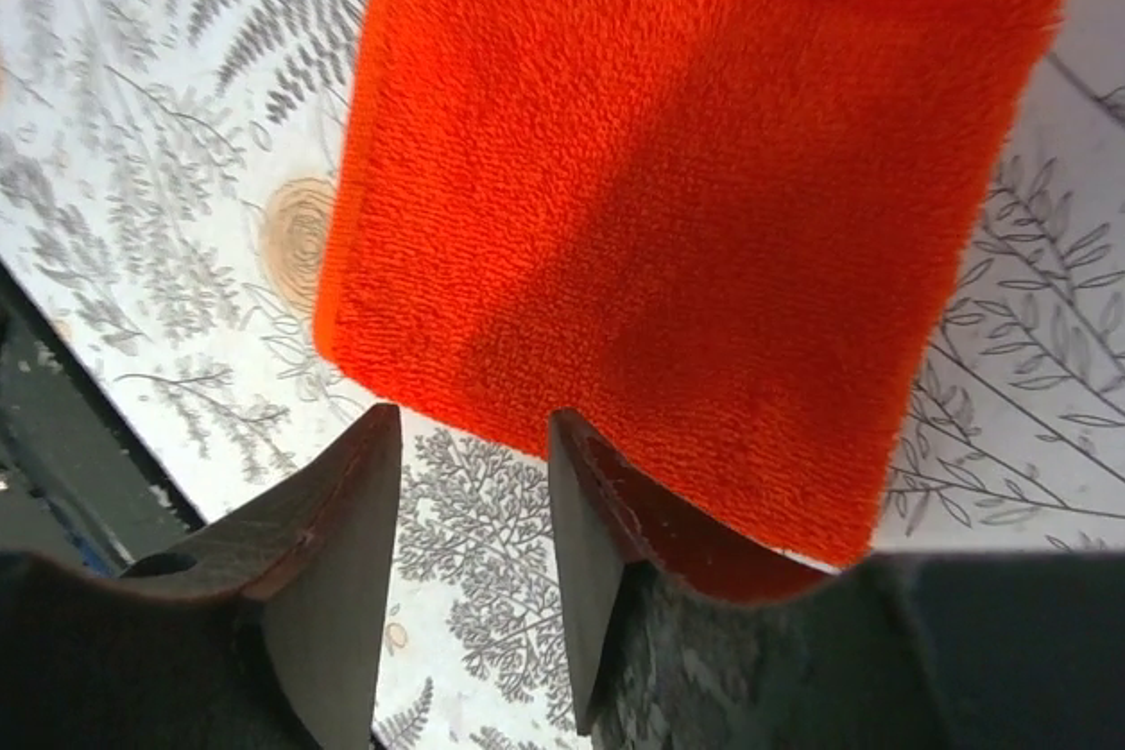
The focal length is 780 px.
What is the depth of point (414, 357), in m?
0.180
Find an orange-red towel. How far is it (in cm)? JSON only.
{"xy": [688, 86], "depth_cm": 13.9}
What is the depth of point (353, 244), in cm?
18.1
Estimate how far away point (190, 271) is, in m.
0.249
